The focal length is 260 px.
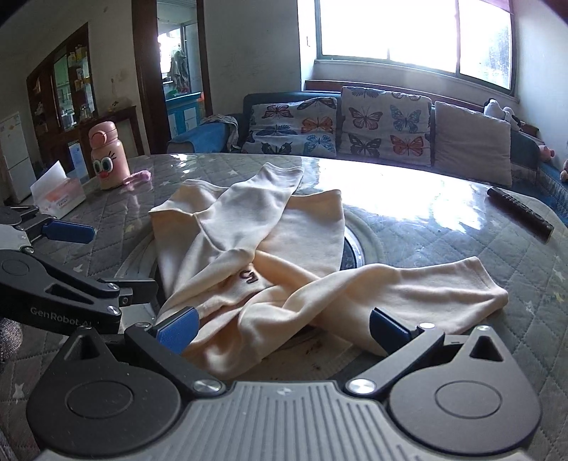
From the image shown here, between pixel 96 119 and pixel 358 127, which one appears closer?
pixel 358 127

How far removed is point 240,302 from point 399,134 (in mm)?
1600

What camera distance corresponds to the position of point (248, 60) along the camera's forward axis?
5.396 feet

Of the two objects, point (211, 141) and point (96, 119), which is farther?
point (96, 119)

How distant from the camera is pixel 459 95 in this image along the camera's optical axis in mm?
1712

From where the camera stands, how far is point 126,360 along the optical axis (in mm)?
75

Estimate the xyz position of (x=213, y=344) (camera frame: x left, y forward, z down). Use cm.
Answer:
(5.1, 17.6, 7.1)

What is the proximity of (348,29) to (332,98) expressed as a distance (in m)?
1.17

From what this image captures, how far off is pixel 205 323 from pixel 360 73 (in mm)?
2493

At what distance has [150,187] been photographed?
46.8cm

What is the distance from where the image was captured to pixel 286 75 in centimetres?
165.8

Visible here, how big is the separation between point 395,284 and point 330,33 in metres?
2.67

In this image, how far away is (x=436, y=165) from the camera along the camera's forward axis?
1424 millimetres

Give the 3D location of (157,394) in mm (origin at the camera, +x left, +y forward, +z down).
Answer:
(29, 49, 34)

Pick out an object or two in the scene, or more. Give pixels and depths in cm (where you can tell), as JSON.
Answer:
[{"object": "sweatshirt", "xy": [249, 284], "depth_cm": 22.6}, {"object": "tissue box", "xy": [57, 195]}, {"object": "black remote", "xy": [520, 215]}]

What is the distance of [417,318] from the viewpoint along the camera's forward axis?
20.2 centimetres

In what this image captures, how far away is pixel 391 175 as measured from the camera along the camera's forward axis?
463 millimetres

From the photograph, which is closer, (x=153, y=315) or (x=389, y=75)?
(x=153, y=315)
